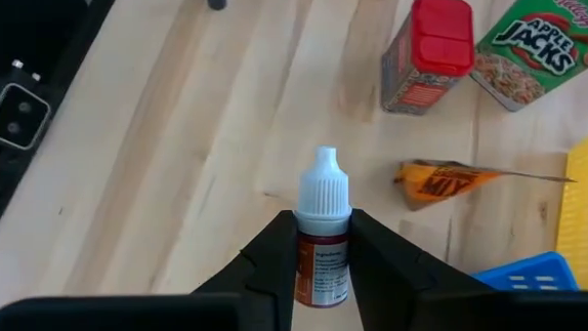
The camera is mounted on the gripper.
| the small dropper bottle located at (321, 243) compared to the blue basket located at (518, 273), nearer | small dropper bottle |
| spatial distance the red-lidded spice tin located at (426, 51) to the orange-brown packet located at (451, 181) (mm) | 96 |
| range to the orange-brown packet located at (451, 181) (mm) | 241 |
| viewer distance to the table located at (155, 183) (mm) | 283 |
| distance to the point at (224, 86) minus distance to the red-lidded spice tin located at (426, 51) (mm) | 71 |
